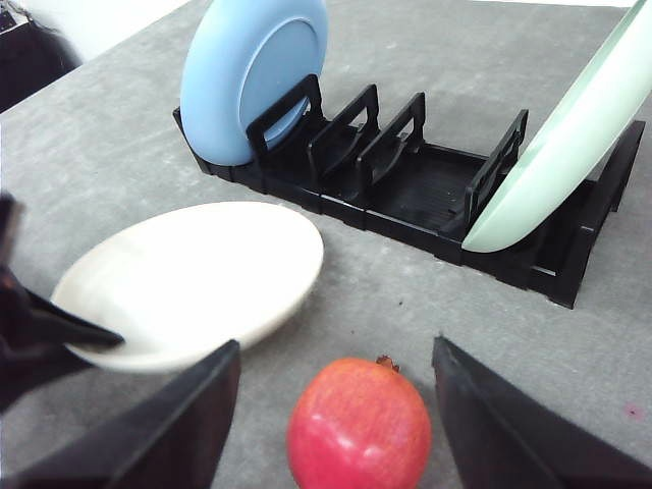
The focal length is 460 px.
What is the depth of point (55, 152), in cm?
62.9
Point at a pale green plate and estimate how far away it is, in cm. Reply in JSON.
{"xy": [571, 154], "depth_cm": 22.4}
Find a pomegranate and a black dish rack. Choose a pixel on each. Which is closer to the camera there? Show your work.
Pomegranate: at (360, 426), depth ≈ 22.5 cm
Black dish rack: at (408, 178), depth ≈ 43.9 cm
Depths: 22.5 < 43.9
Answer: pomegranate
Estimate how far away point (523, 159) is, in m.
0.365
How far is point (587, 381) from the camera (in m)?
0.288
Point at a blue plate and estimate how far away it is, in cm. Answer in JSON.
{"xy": [255, 75], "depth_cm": 39.4}
